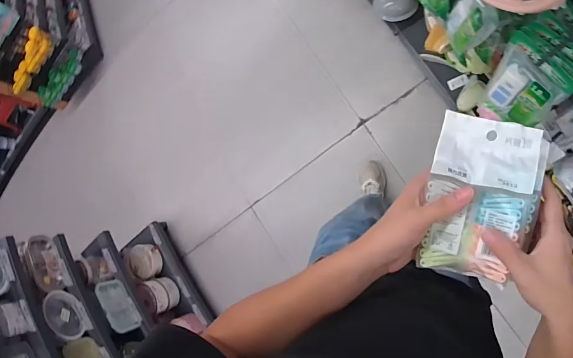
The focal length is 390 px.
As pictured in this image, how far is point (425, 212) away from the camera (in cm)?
34.3

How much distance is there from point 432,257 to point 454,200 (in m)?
0.07

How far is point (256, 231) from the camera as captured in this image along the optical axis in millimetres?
1700

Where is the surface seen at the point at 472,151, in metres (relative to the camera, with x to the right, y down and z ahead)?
(0.172, -0.023, 0.332)

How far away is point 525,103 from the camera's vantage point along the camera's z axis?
0.70m

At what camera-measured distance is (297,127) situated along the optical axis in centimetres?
171.4

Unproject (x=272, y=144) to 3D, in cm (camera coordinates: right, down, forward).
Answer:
(-6.4, -15.5, 178.0)

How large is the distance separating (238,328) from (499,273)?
28.8 centimetres

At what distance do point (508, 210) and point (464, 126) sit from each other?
0.09 metres

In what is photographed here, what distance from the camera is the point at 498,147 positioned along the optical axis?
320 mm

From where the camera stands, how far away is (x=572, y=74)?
56.0 cm

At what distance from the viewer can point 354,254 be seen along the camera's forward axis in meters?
0.38

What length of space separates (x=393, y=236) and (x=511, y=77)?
0.56 m

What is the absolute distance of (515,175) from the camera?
0.30 meters

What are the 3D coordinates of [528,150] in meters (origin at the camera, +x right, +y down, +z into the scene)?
(0.220, -0.021, 0.306)

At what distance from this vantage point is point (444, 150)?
344mm
